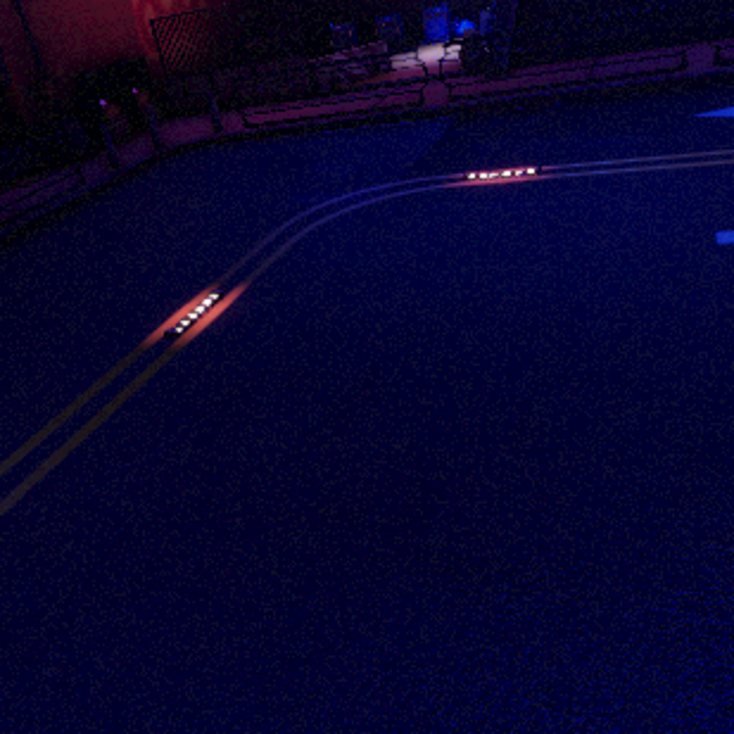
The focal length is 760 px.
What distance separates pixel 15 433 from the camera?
7.59 m

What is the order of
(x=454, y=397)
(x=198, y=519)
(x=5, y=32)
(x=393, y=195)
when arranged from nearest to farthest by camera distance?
(x=198, y=519) → (x=454, y=397) → (x=393, y=195) → (x=5, y=32)

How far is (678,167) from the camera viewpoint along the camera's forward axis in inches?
438

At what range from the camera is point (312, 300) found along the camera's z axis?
9255mm

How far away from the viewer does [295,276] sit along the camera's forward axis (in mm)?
10049

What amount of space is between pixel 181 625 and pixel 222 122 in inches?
723

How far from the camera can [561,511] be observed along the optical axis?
5.31 m

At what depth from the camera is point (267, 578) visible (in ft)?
17.0

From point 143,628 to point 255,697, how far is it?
1.04 m

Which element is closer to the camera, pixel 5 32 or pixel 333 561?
pixel 333 561

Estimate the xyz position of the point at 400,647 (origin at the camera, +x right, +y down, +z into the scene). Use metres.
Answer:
(0.18, 1.64, 4.52)

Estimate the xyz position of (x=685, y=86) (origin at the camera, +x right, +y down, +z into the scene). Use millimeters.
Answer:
(6158, -5502, 15259)

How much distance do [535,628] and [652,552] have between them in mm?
946

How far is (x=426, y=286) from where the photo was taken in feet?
29.6

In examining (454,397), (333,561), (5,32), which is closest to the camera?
(333,561)

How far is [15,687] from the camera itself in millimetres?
4685

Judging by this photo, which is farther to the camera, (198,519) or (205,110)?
(205,110)

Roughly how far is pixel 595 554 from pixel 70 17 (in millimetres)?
21507

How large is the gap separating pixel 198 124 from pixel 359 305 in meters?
14.7

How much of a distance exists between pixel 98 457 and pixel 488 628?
4042mm

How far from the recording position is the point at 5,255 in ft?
44.8

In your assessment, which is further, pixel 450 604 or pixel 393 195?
pixel 393 195

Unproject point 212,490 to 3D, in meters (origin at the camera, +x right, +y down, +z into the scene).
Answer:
(-1.29, 1.01, 6.17)
